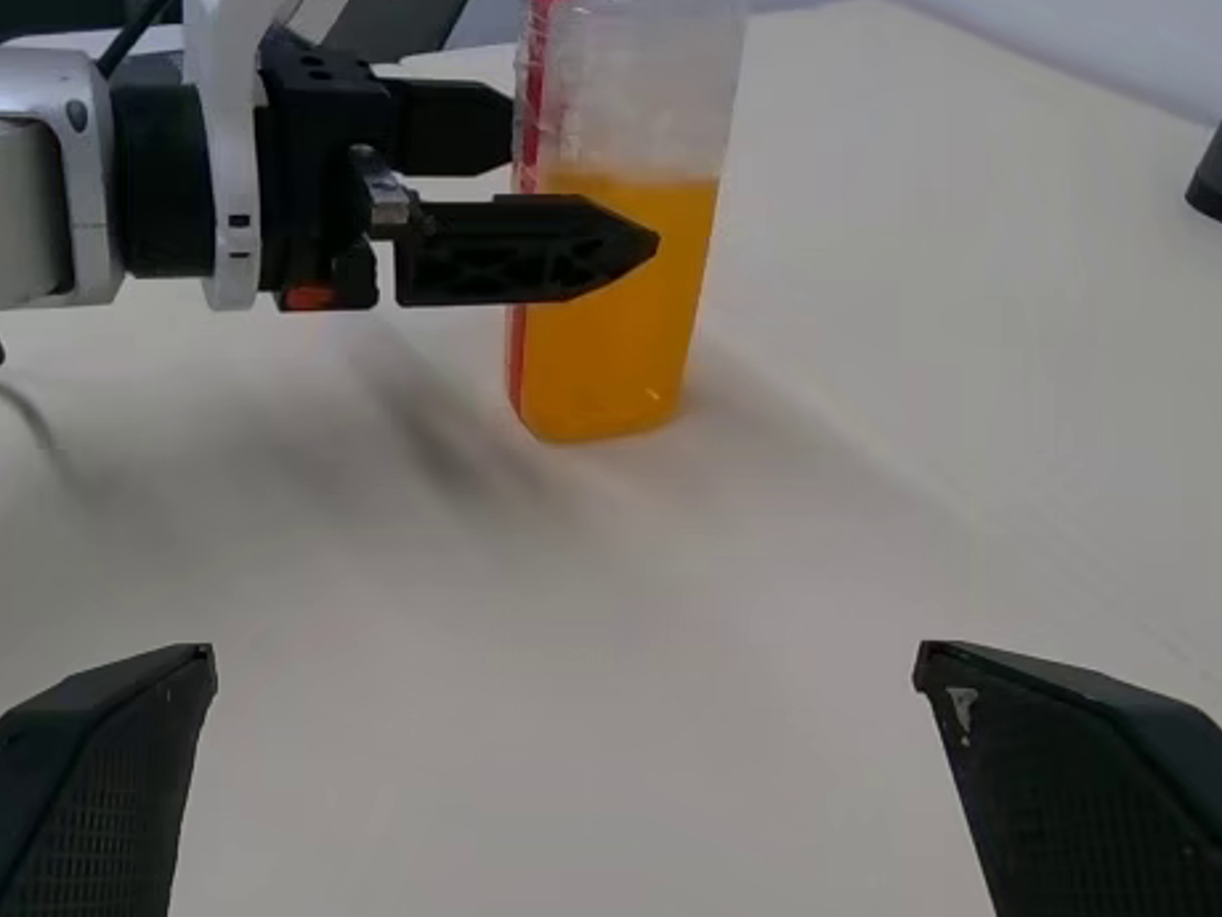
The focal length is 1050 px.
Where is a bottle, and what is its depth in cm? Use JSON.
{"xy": [630, 43], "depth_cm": 25.9}
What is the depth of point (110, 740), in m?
0.078
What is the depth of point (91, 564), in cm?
28.9
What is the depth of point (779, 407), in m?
0.352
